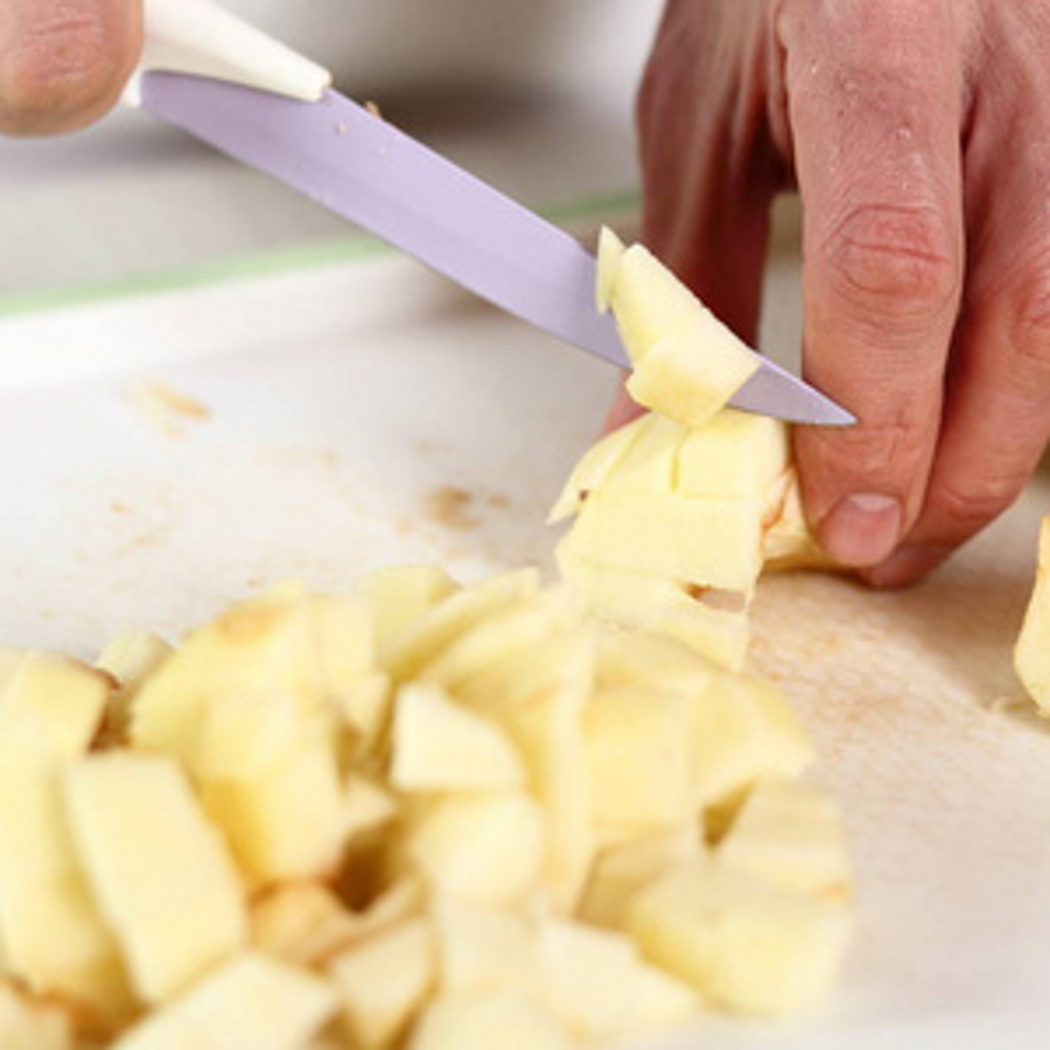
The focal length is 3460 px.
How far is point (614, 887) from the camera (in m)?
0.424
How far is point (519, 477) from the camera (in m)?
0.551
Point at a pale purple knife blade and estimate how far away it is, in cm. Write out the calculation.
Position in the image: (428, 215)
Opposite edges: (148, 75), (834, 425)
Apparent span = sqrt((834 - 148)^2 + (425 - 75)^2) = 770 px
Real span ≈ 11.2 cm
Distance from the camera = focal length * real span / apparent span = 3460 * 11.2 / 770 = 50.3 cm
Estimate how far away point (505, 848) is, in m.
0.408
